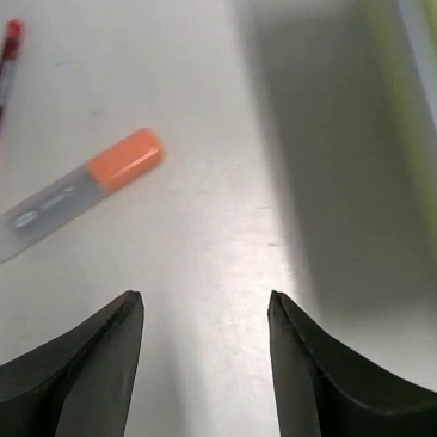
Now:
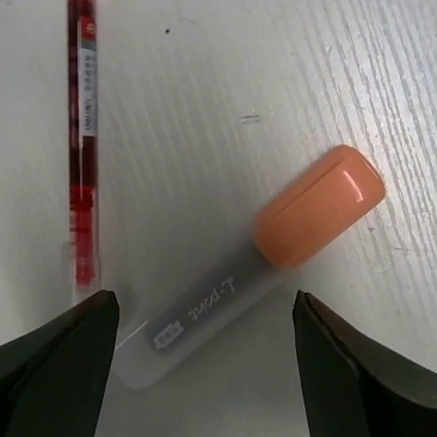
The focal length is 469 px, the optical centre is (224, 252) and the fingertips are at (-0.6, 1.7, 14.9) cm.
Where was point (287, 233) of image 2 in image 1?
[107, 163]
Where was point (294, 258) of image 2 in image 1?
[109, 177]
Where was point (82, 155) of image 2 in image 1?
out of view
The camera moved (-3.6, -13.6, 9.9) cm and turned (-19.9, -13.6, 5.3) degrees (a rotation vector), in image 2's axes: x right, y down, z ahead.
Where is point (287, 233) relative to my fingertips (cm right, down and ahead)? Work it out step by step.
In image 1: (107, 163)
Lens distortion: small
Corrected for the turn = (107, 163) rotated by (19.9, 13.6, -5.3) degrees = (197, -12)
Parallax in y = -12 − 233 = -245 px
Pixels from centre = -12 − 252 = -264 px
Depth = (focal length × move down − pixels from centre × move ahead) / parallax = (469 × (-13.6) − (-264) × 9.9) / (-245) = (-6378.4 − (-2613.6)) / (-245) = -3764.8 / (-245) = 15.4 cm
Right of the camera = (x − centre x) × depth / focal length = (287 − 224) × 15.4 / 469 = 2.1 cm
Down from the camera = (y − centre y) × depth / focal length = (233 − 252) × 15.4 / 469 = -0.6 cm
From the fingertips = (right, down, depth) − fingertips = (2.1, -0.6, 15.4) − (-0.6, 1.7, 14.9) = (2.7, -2.3, 0.5) cm
Between the fingers? no
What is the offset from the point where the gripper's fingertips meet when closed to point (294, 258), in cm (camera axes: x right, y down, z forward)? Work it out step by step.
In image 1: (109, 177)
Lens distortion: small
Corrected for the turn = (109, 177) rotated by (19.9, 13.6, -5.3) degrees = (202, 5)
Parallax in y = 5 − 258 = -253 px
Pixels from centre = 5 − 252 = -247 px
Depth = (focal length × move down − pixels from centre × move ahead) / parallax = (469 × (-13.6) − (-247) × 9.9) / (-253) = (-6378.4 − (-2445.3)) / (-253) = -3933.1 / (-253) = 15.5 cm
Right of the camera = (x − centre x) × depth / focal length = (294 − 224) × 15.5 / 469 = 2.3 cm
Down from the camera = (y − centre y) × depth / focal length = (258 − 252) × 15.5 / 469 = 0.2 cm
From the fingertips = (right, down, depth) − fingertips = (2.3, 0.2, 15.5) − (-0.6, 1.7, 14.9) = (2.9, -1.5, 0.6) cm
Between the fingers? maybe
